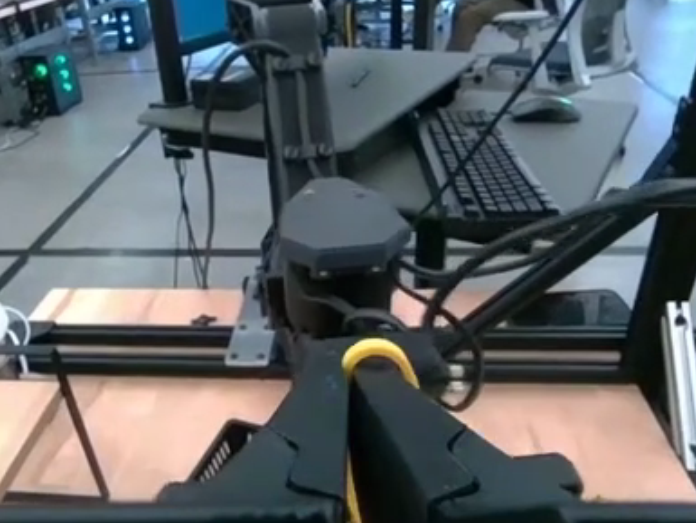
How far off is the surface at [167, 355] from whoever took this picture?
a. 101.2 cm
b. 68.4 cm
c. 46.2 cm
b
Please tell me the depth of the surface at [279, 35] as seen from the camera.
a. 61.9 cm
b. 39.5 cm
b
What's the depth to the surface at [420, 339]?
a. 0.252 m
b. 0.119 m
a
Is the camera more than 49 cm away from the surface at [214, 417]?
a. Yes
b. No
a
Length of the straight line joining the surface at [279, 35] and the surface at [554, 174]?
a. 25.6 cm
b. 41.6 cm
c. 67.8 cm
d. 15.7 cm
c
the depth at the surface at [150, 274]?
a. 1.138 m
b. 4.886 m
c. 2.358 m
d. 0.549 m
c
